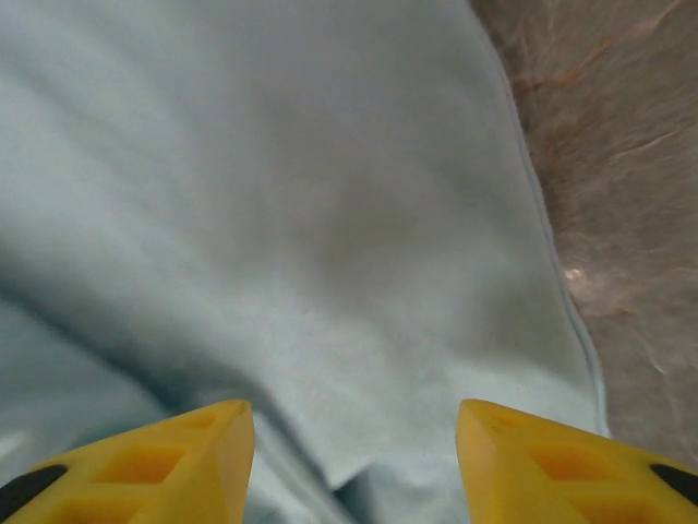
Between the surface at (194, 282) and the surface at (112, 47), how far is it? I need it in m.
0.060 m
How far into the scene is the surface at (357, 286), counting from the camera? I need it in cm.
10.9 cm
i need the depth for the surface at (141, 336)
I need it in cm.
13.1 cm
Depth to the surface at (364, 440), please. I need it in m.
0.129 m
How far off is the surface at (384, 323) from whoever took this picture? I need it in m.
0.112 m
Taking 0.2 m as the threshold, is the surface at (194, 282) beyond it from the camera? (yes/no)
no
